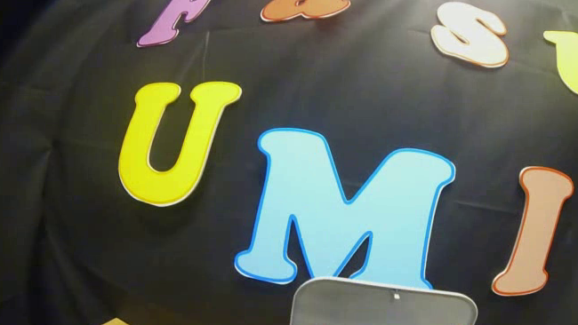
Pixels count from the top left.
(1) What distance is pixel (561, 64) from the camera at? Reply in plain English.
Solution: Its depth is about 39.4 cm.
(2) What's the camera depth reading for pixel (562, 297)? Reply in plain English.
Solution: Approximately 31.0 cm.
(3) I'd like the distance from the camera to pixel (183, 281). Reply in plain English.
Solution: It's roughly 53.1 cm from the lens.
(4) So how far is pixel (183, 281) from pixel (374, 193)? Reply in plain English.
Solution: That's roughly 44.4 cm.
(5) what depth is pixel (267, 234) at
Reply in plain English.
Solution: Around 46.3 cm.
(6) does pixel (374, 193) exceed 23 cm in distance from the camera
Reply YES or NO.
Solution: YES
